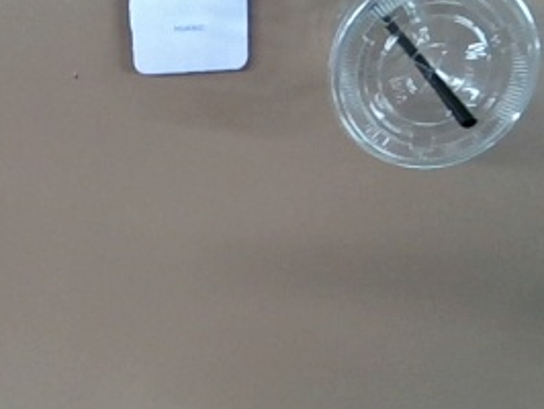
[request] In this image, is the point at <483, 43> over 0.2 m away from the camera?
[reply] Yep.
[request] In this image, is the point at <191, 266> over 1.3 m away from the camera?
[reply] Nope.
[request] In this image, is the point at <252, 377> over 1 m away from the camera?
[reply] Nope.
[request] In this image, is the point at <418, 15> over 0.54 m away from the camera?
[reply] Nope.
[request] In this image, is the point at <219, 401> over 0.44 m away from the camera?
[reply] Yep.
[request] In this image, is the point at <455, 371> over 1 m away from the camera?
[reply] Nope.
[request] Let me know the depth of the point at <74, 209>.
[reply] The distance from the camera to the point at <74, 209> is 0.56 m.
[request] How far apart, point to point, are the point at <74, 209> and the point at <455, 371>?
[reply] The direct distance between the point at <74, 209> and the point at <455, 371> works out to 0.32 m.
